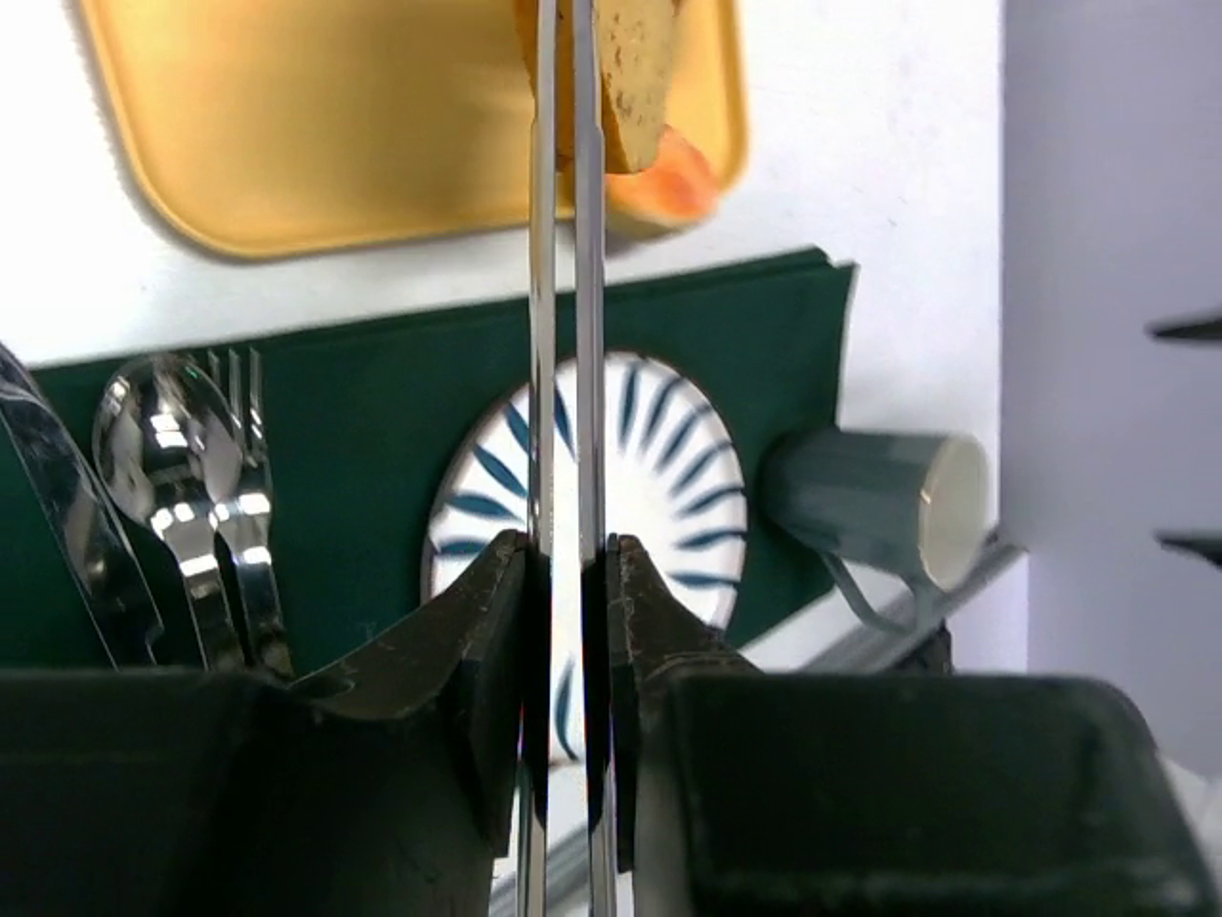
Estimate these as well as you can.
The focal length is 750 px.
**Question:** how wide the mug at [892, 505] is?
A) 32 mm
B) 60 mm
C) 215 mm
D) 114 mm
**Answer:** D)

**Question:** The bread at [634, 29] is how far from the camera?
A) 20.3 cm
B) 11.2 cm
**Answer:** A)

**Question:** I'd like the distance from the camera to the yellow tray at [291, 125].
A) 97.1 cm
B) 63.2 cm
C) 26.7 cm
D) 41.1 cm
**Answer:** C)

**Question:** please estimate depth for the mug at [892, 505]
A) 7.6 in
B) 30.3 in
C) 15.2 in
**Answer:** C)

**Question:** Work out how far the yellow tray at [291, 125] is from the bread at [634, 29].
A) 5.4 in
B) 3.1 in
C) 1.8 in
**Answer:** A)

